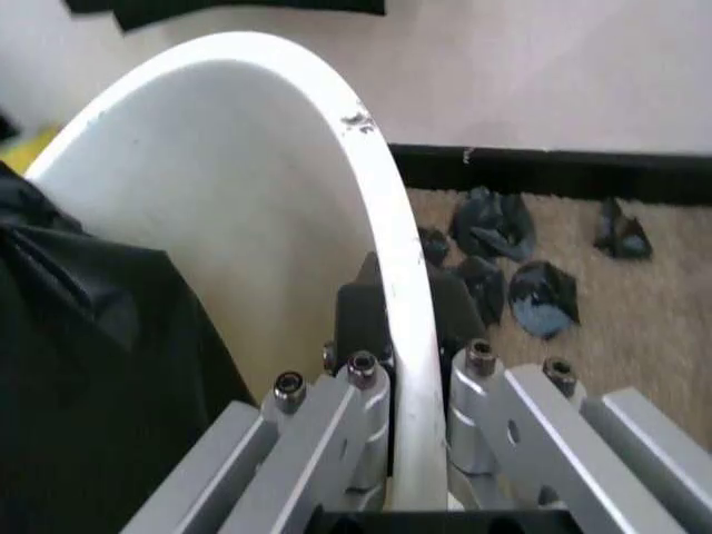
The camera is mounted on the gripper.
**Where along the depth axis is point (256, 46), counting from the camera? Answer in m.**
Looks like 0.143 meters.

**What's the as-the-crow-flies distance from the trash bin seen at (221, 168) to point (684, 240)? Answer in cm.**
Just about 44.4 centimeters.

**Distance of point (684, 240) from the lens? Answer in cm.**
Depth: 36.5 centimeters.

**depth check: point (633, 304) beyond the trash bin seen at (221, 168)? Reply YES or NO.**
YES.

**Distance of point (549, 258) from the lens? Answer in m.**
Close to 0.392 meters.

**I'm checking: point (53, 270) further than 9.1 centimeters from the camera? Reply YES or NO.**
YES.

